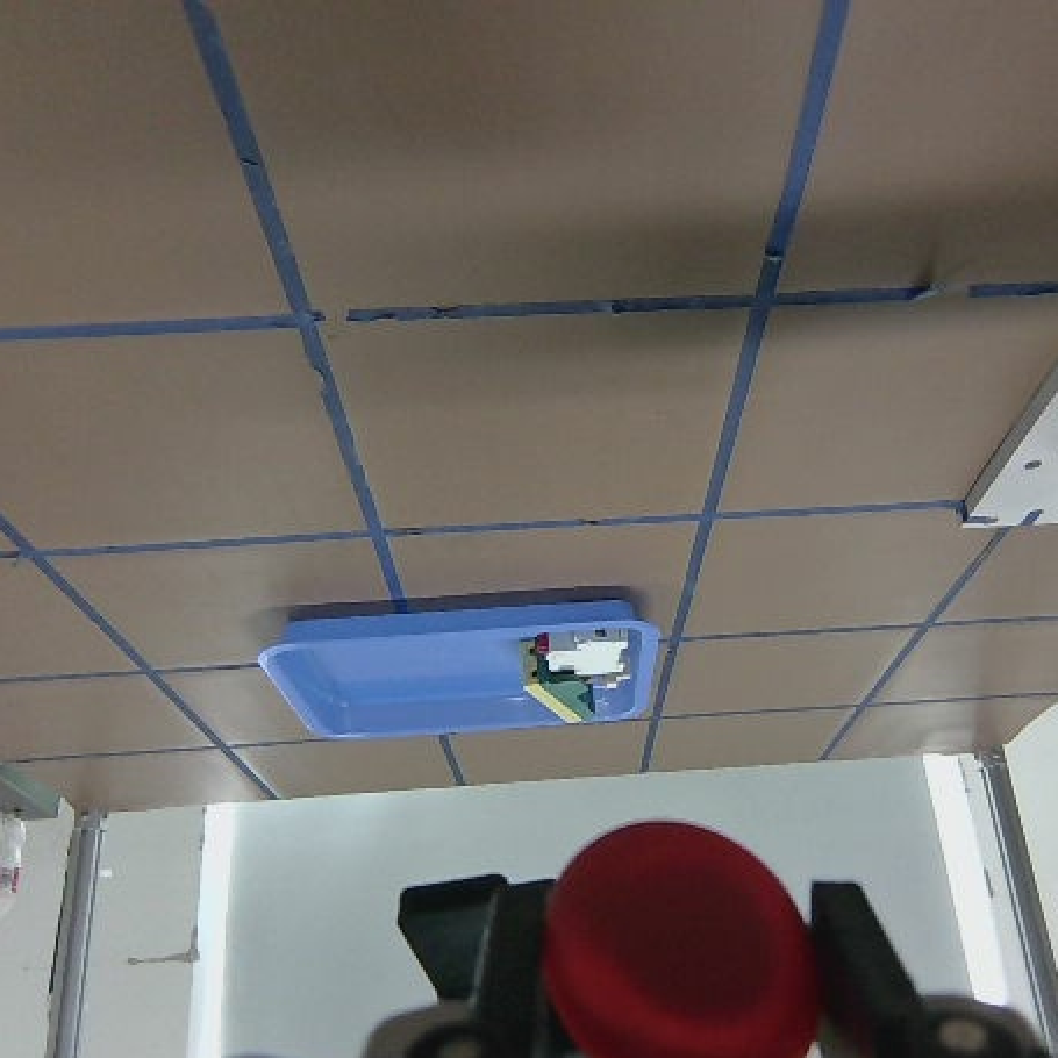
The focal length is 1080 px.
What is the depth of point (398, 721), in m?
1.094
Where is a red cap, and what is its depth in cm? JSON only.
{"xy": [677, 966], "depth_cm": 13.9}
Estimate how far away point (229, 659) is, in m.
0.955
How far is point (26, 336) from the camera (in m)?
0.548
